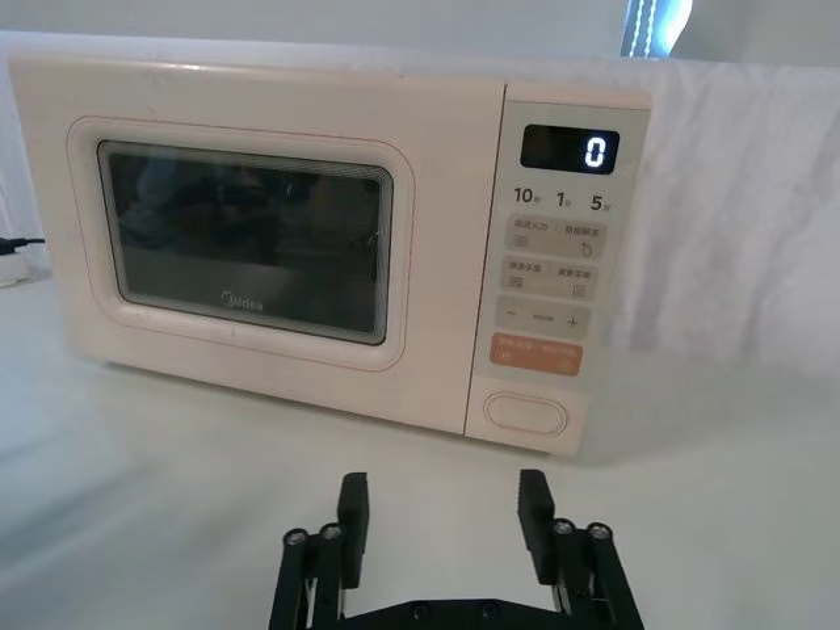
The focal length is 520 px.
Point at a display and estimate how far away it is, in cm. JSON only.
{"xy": [570, 150], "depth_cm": 29.0}
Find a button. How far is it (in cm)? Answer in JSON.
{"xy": [529, 414], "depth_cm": 35.7}
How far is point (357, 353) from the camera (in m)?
0.376
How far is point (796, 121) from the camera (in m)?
0.525
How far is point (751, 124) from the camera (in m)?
0.536
